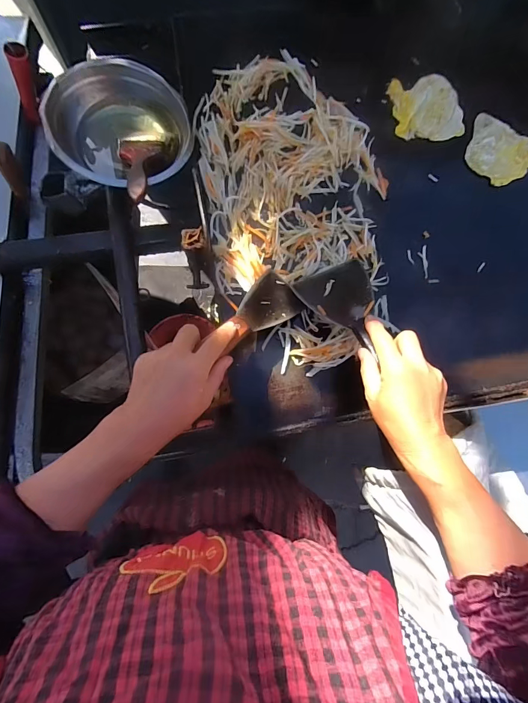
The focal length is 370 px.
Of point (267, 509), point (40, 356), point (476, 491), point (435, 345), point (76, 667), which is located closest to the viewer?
point (76, 667)

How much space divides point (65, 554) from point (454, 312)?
0.523 meters

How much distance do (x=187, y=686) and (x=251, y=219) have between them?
47.7cm

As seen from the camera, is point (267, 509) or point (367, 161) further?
point (367, 161)

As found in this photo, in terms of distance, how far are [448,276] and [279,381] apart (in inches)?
11.08

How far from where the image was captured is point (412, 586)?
0.534 metres

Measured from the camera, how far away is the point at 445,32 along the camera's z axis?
0.644 meters

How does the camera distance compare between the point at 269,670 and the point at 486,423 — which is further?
the point at 486,423

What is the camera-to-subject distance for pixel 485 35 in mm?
629

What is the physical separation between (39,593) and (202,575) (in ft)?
0.524

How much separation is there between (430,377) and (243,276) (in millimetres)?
255

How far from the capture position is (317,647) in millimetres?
201

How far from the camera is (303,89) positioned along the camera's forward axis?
542 millimetres

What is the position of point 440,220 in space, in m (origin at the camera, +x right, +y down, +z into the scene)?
(0.254, -0.189, 0.525)

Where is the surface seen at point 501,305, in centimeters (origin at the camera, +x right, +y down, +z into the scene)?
(32.8, -6.4, 50.5)

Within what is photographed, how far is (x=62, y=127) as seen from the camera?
0.492 m

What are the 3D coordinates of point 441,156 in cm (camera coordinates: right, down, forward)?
(26.5, -29.1, 54.5)

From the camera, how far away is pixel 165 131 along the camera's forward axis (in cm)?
52.9

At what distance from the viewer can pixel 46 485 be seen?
303 millimetres

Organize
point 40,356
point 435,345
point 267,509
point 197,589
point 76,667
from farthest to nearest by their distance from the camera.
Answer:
point 40,356 → point 435,345 → point 267,509 → point 197,589 → point 76,667

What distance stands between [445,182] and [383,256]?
0.153m

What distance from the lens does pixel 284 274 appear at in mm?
492

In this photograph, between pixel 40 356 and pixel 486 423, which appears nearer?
pixel 40 356
